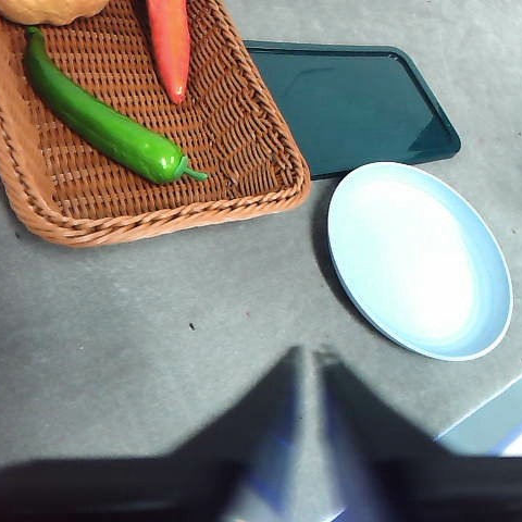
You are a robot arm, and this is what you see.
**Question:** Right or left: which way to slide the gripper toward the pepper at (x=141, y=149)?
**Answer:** left

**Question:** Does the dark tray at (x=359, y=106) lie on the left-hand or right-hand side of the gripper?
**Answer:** right

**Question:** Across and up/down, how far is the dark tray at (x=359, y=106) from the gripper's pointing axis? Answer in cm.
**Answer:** right: 5.3 cm and up: 4.2 cm

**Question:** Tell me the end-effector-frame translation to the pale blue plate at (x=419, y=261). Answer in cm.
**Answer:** right: 10.3 cm, down: 9.2 cm and forward: 32.3 cm

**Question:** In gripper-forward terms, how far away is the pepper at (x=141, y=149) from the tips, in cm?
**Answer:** roughly 22.5 cm

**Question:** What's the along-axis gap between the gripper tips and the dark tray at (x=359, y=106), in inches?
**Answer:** roughly 17.5 in

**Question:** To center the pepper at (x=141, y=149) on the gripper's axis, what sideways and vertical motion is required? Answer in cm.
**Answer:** left: 11.4 cm and up: 2.6 cm

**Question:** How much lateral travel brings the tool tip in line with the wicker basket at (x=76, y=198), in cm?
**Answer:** left: 15.6 cm

